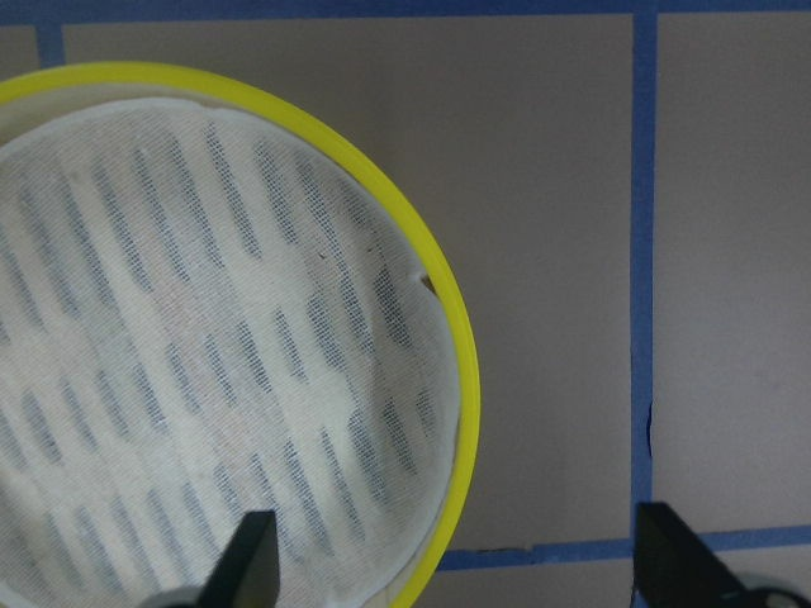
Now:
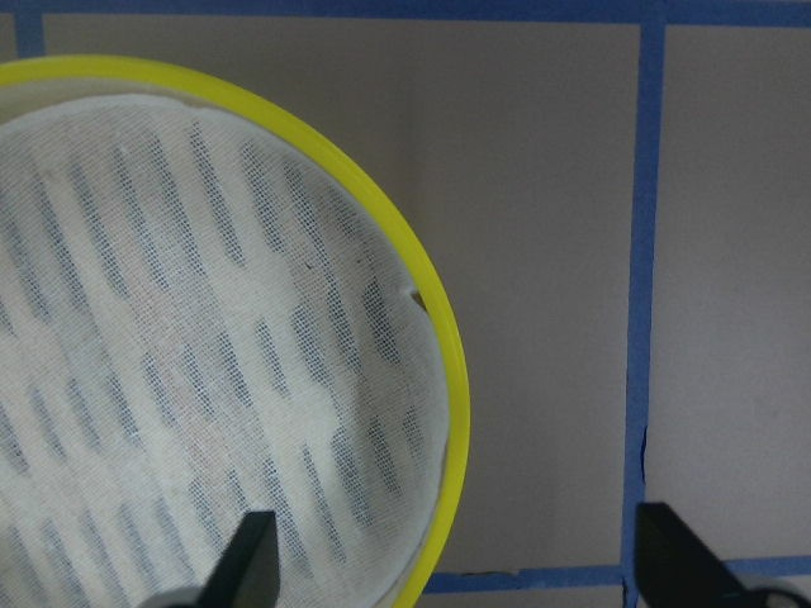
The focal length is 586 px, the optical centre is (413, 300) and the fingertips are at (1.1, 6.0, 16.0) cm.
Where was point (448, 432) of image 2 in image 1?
[459, 410]
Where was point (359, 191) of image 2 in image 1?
[368, 181]
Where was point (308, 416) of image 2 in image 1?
[326, 400]
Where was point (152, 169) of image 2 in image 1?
[171, 168]
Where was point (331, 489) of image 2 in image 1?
[349, 469]
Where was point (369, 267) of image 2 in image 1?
[380, 255]
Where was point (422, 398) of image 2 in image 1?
[434, 379]
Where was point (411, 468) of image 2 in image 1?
[425, 446]
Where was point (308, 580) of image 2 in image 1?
[329, 558]
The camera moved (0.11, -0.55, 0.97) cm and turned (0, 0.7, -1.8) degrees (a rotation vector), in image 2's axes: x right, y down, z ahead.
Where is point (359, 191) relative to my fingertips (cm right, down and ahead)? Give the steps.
Match in image 1: (368, 181)
Lens distortion: small
Without the rotation = (368, 181) rotated by (0, -0.7, 1.8) degrees = (365, 179)
Shift in y = 179 - 191 = -12 px
Pixels from centre = 179 - 300 = -121 px
Depth = (focal length * move down - pixels from centre * move ahead) / shift = (586 * (-0.55) - (-121) * 0.97) / (-12) = (-322.3 - (-117.37)) / (-12) = -204.93 / (-12) = 17.1 cm
Right of the camera = (x - centre x) * depth / focal length = (359 - 413) * 17.1 / 586 = -1.6 cm
Down from the camera = (y - centre y) * depth / focal length = (191 - 300) * 17.1 / 586 = -3.2 cm
From the fingertips = (right, down, depth) - fingertips = (-1.6, -3.2, 17.1) - (1.1, 6.0, 16.0) = (-2.7, -9.2, 1.1) cm
Between the fingers? no
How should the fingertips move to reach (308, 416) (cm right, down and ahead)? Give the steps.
Match in image 1: (326, 400)
Lens distortion: small
Without the rotation = (326, 400) rotated by (0, -0.7, 1.8) degrees = (316, 397)
Shift in y = 397 - 416 = -19 px
Pixels from centre = 397 - 300 = 97 px
Depth = (focal length * move down - pixels from centre * move ahead) / shift = (586 * (-0.55) - 97 * 0.97) / (-19) = (-322.3 - 94.09) / (-19) = -416.39 / (-19) = 21.9 cm
Right of the camera = (x - centre x) * depth / focal length = (308 - 413) * 21.9 / 586 = -3.9 cm
Down from the camera = (y - centre y) * depth / focal length = (416 - 300) * 21.9 / 586 = 4.3 cm
From the fingertips = (right, down, depth) - fingertips = (-3.9, 4.3, 21.9) - (1.1, 6.0, 16.0) = (-5.0, -1.7, 5.9) cm
Between the fingers? no
